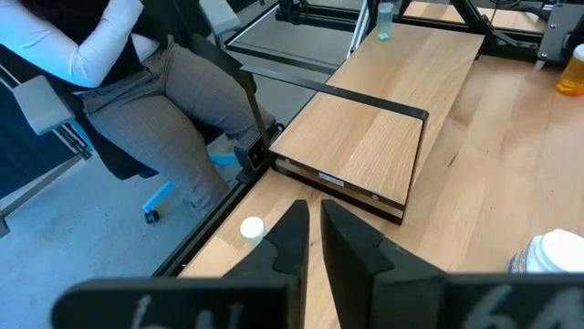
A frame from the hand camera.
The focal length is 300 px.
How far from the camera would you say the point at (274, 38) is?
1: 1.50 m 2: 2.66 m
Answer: 2
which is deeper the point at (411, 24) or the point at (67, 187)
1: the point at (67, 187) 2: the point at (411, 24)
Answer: 1
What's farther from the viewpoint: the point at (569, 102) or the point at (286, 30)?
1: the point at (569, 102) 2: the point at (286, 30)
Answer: 2
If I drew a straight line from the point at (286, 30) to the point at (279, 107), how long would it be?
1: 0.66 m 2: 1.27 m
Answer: 2
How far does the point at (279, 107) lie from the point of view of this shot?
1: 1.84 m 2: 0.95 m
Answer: 1
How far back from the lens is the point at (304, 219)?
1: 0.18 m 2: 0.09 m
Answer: 2
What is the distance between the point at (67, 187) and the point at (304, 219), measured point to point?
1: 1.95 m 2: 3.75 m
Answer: 1
